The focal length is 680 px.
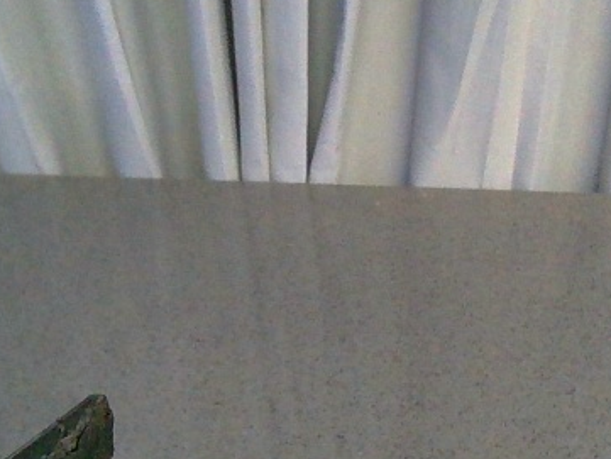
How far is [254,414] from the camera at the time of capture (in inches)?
16.28

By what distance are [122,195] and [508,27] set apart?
1.319 feet

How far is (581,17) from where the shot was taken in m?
0.581

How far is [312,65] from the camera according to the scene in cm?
62.9

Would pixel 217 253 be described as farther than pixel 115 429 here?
Yes

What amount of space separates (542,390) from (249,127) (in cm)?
38.6

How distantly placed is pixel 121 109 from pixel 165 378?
347 millimetres

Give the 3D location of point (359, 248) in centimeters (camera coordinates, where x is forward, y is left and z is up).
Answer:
(58.1, -4.7, -1.6)

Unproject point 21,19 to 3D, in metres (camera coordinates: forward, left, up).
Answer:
(0.687, 0.280, 0.206)

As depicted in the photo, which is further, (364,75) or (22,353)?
(364,75)

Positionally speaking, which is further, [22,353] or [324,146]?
[324,146]

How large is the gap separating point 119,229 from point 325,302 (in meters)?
0.230

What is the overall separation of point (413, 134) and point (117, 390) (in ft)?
1.202

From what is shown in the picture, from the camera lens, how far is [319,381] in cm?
43.7

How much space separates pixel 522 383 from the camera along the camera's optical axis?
42.2 centimetres

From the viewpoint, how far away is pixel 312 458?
38.0 centimetres

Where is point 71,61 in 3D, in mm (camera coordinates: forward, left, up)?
(705, 237, 170)

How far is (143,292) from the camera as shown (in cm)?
54.2

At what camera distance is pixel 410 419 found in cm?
40.2

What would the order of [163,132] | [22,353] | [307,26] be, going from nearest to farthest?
[22,353], [307,26], [163,132]

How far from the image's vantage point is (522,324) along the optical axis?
18.67 inches

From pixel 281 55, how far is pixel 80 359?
319mm

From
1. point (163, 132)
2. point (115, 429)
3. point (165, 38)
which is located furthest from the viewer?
point (163, 132)
